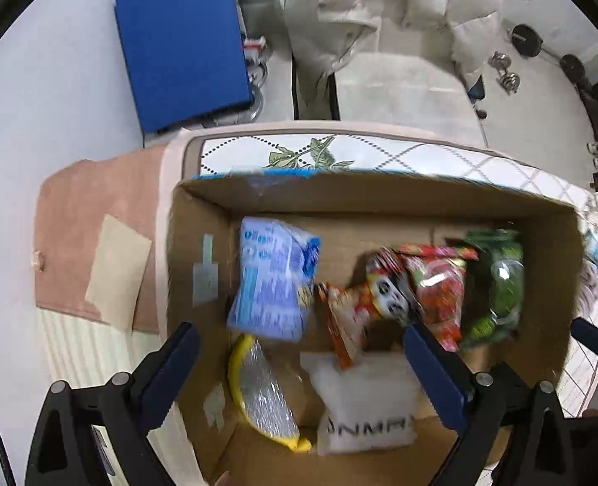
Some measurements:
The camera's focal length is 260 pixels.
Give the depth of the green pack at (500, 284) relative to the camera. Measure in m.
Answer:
About 0.178 meters.
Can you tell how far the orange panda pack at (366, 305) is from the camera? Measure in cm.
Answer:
About 20.2 centimeters.
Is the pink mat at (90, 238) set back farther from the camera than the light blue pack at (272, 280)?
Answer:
Yes.
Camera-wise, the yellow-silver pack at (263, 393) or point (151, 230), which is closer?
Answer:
The yellow-silver pack at (263, 393).
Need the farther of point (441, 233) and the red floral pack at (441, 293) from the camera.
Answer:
Point (441, 233).
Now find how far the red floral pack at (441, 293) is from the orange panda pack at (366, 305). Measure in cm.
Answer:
About 6.7 centimeters.
